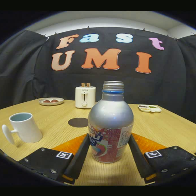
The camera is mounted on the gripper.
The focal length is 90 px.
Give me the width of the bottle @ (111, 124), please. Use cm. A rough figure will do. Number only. 6
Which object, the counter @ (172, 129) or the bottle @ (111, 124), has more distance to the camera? counter
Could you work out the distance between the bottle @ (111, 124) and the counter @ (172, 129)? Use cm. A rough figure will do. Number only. 36
